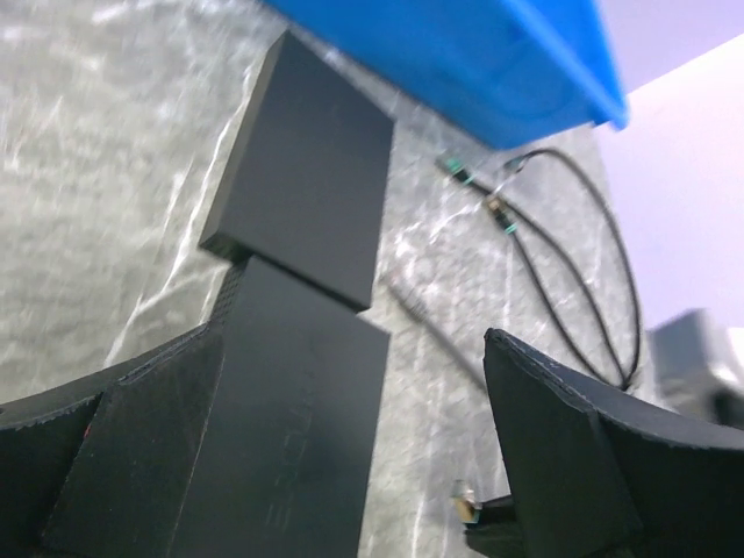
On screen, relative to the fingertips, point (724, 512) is lower.
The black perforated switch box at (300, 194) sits 5.1 inches from the gripper's fingertips.
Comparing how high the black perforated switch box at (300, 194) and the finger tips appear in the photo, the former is higher.
